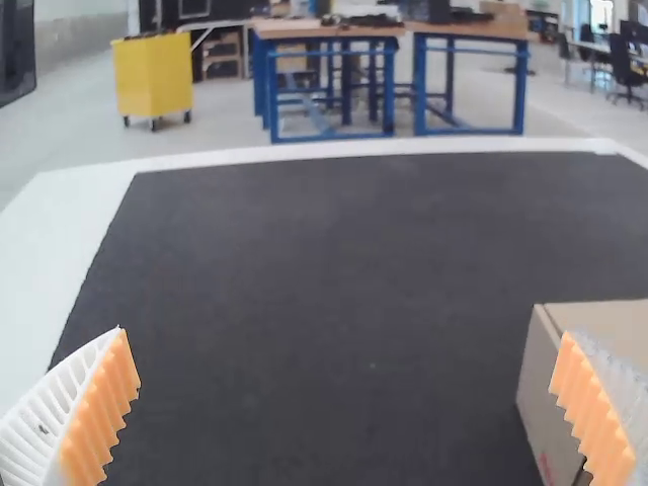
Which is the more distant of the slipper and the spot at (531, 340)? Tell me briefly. I can't find the slipper in this picture.
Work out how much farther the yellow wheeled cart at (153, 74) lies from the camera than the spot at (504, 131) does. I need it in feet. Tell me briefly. That's about 2.0 feet.
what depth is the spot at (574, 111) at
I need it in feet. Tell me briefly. 18.0 feet or so.
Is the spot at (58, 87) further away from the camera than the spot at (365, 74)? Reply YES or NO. YES
